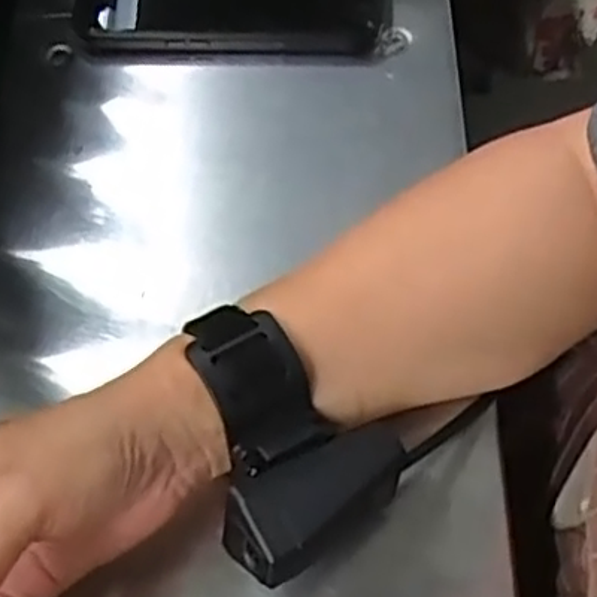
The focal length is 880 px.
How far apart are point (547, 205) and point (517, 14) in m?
0.969

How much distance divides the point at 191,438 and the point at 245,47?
0.238 meters

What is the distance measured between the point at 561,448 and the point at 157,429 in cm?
24.4

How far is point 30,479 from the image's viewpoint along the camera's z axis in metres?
0.269

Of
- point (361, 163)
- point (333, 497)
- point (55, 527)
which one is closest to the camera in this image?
point (55, 527)

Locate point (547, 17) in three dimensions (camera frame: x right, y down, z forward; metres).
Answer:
(0.344, -0.390, 1.221)

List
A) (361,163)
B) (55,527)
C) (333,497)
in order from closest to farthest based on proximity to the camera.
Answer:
(55,527) → (333,497) → (361,163)

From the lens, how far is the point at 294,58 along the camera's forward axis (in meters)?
0.468

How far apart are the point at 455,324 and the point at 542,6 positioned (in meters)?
0.998

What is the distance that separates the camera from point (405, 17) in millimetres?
475

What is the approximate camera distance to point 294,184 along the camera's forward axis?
17.47 inches

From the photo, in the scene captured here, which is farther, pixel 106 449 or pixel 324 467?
pixel 324 467

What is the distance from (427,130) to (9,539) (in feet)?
0.917

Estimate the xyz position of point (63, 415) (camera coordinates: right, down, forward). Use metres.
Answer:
(-0.077, 0.038, 0.288)

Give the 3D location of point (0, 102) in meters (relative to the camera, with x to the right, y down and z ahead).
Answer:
(-0.163, -0.107, 0.469)

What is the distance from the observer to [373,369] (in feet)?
1.117

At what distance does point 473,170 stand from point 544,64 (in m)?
0.937

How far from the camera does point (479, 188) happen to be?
1.154 feet

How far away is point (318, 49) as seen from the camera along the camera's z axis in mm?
465

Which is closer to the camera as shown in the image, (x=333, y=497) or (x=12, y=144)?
(x=333, y=497)

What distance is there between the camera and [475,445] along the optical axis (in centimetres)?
38.4

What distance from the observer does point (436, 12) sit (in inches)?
18.12

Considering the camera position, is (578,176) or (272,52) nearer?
(578,176)
